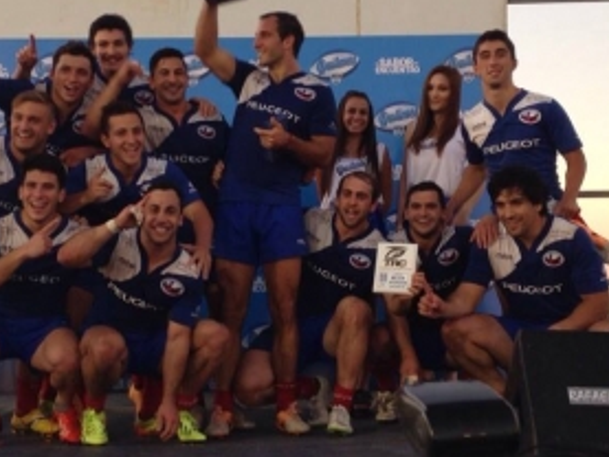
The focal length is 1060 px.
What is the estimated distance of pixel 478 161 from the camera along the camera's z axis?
5.24 meters

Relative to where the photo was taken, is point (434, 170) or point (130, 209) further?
point (434, 170)

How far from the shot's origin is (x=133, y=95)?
197 inches

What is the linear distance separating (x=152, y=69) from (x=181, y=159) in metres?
0.45

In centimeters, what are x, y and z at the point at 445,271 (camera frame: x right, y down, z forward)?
(66, 20, 502)

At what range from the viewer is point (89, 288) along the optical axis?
4734 mm

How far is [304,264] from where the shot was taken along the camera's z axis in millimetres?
5009

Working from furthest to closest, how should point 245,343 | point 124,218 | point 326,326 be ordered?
point 245,343
point 326,326
point 124,218

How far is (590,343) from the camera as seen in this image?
2.88 meters

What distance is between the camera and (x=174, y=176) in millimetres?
4589

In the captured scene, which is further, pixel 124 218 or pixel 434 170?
pixel 434 170

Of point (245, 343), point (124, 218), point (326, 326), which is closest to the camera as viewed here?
point (124, 218)

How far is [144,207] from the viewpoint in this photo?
4.33m

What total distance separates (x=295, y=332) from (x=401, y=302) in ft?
1.61

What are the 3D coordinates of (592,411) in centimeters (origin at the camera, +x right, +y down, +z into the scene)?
(74, 47, 278)

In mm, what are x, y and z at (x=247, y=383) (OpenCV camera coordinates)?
(-258, 694, 4803)

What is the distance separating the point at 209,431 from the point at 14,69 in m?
2.99

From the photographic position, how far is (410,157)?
5571 mm

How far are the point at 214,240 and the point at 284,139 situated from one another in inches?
24.5

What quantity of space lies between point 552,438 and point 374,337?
2.29m

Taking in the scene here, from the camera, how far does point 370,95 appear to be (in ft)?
20.7

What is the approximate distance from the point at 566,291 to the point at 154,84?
6.83 ft
